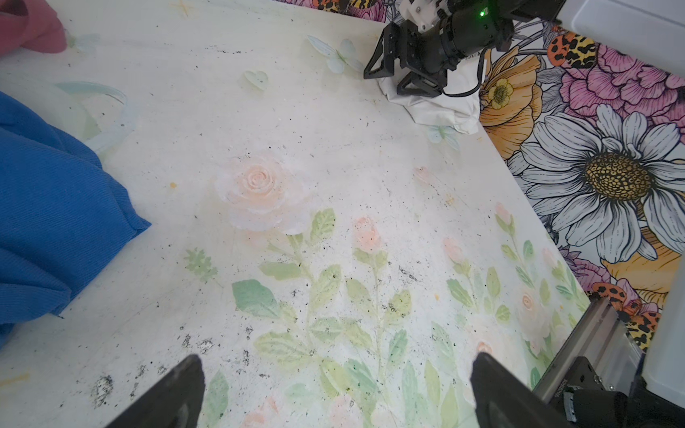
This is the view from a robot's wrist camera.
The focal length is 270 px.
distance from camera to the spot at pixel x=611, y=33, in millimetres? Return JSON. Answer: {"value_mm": 261}
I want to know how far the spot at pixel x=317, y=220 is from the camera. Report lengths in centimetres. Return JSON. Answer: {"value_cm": 34}
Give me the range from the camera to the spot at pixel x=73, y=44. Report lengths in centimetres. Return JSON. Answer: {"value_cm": 29}
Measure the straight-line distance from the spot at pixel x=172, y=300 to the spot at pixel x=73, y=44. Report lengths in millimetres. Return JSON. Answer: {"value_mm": 283}
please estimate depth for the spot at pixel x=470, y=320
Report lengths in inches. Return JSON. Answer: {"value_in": 15}
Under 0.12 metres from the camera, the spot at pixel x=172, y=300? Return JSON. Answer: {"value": false}
